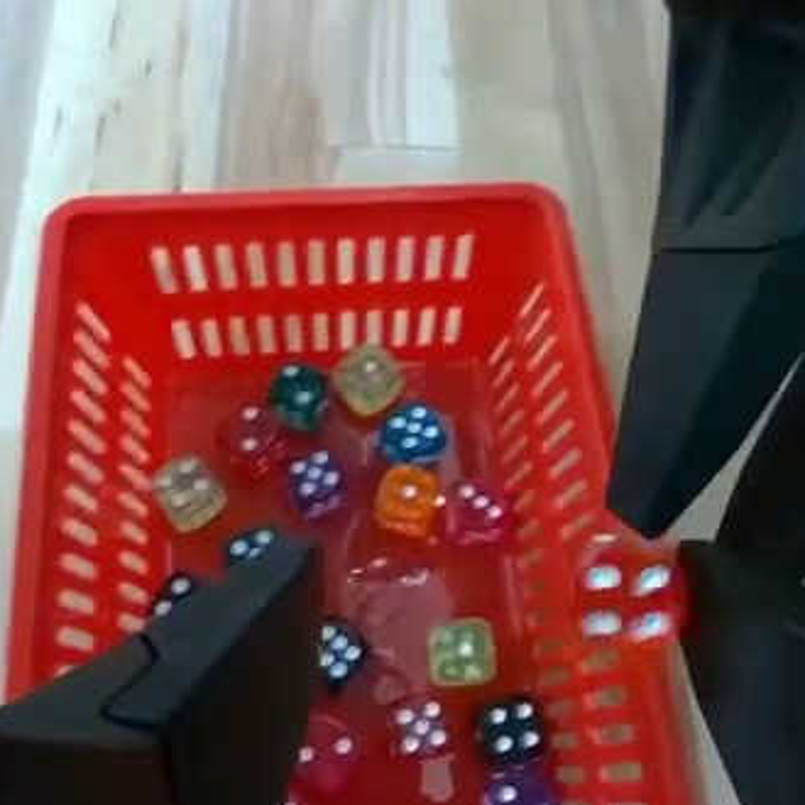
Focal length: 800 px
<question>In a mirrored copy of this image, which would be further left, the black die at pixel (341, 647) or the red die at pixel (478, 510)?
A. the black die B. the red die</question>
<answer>B. the red die</answer>
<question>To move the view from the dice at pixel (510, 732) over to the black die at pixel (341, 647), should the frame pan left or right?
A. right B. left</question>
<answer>B. left</answer>
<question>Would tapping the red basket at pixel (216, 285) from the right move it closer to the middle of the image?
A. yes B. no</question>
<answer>B. no</answer>
